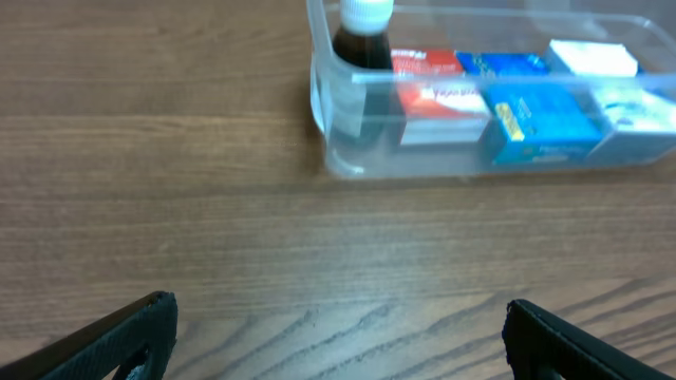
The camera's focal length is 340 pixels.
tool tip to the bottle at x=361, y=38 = 7 inches
